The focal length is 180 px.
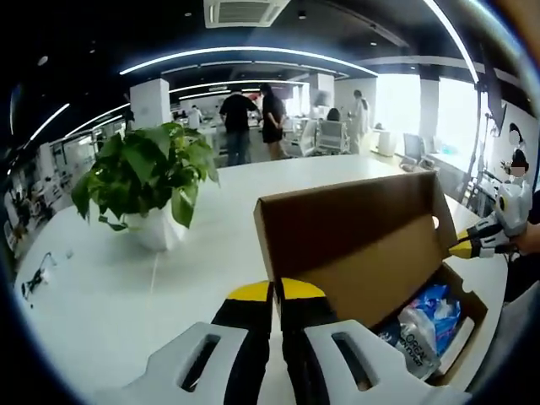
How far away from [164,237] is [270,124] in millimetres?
2489

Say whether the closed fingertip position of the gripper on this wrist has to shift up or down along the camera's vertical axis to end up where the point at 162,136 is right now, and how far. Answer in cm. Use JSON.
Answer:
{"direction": "up", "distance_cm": 15.9}

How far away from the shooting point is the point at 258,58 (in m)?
3.800

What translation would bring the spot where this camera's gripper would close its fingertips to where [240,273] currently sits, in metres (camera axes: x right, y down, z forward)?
(-0.068, 0.094, 0.204)

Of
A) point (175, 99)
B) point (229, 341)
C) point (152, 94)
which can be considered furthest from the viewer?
point (175, 99)

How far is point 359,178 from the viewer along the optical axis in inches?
29.61

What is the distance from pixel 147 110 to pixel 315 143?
4.637m

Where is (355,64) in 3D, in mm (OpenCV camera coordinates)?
(2311, -3991, 3681)

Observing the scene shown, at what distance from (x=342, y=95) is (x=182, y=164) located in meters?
6.592

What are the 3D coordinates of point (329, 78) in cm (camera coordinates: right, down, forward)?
(191.4, -442.1, 513.9)

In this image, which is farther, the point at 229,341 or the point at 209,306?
the point at 209,306

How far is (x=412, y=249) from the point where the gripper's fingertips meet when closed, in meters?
0.199

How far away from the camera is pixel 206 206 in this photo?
0.559 metres

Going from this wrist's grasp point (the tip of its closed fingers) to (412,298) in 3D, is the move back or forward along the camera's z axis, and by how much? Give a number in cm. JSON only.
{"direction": "forward", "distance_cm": 3.9}

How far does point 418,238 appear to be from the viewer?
19.4cm

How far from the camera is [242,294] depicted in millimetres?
89

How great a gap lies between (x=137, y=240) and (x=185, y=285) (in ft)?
0.821

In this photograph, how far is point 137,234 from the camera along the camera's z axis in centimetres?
33.4

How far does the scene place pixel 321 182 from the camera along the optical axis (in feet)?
2.347

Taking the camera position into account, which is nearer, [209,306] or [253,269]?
[209,306]

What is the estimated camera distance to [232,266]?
0.345m

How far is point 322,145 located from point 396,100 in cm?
338.9

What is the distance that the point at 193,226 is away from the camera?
462mm

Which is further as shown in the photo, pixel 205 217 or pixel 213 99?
pixel 213 99

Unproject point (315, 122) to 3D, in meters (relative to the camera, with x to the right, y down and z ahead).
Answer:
(0.590, -1.199, 2.499)

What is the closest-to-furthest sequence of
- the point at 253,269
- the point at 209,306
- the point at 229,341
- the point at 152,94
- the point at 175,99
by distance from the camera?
the point at 229,341
the point at 209,306
the point at 253,269
the point at 152,94
the point at 175,99

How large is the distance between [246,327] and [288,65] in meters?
6.117
